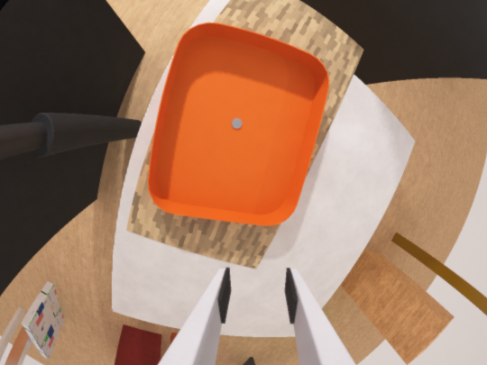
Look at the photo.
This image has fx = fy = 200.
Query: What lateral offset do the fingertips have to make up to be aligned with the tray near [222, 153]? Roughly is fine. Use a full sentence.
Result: Measured sideways from the fingers, the position of the tray is 0.06 meters to the left.
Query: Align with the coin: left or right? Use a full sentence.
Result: The coin is positioned to the gripper's left.
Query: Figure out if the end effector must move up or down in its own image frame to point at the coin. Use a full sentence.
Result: Going by the hand-eye camera, the hand must shift toward the coin up.
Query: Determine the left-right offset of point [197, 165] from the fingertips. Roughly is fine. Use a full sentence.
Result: The lateral offset of point [197, 165] from the gripper fingertips is 0.11 meters to the left.
